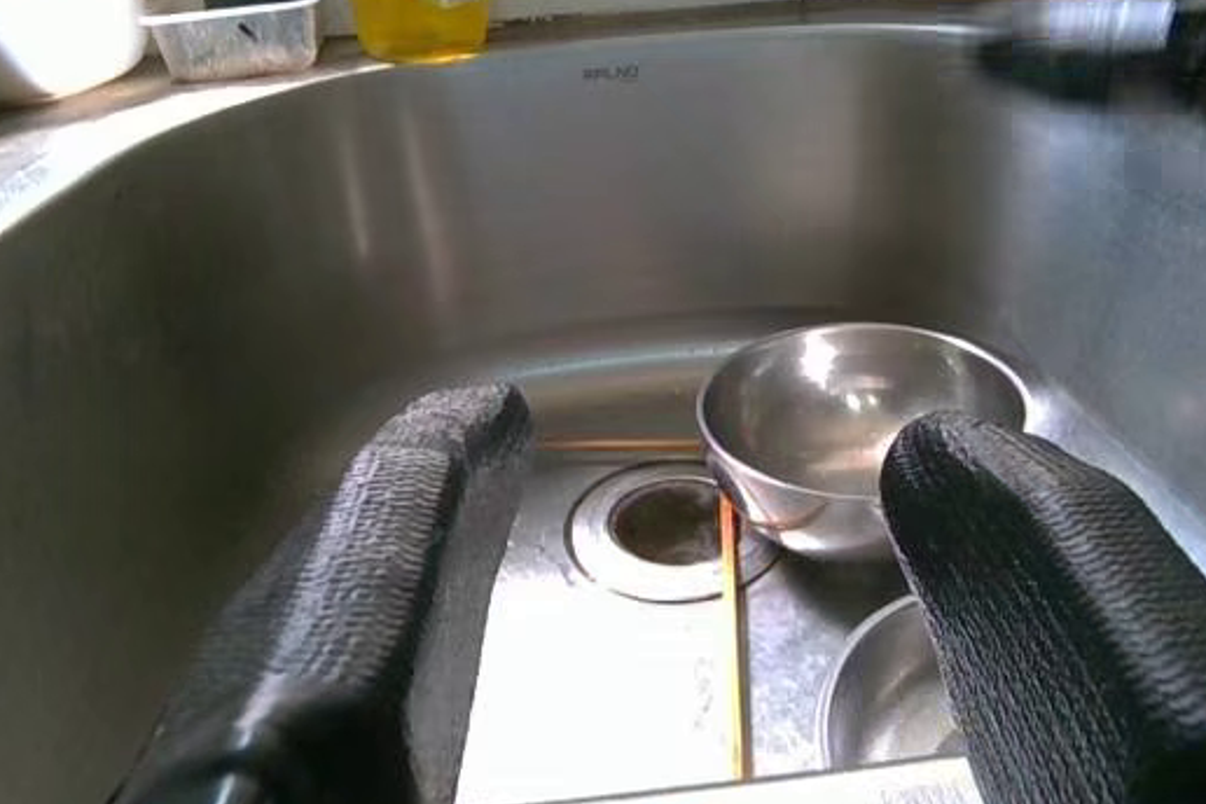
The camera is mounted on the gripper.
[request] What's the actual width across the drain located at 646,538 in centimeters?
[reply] 7.0 cm
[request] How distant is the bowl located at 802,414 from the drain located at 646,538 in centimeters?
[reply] 9.6 cm
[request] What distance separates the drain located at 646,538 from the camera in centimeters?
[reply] 45.3 cm
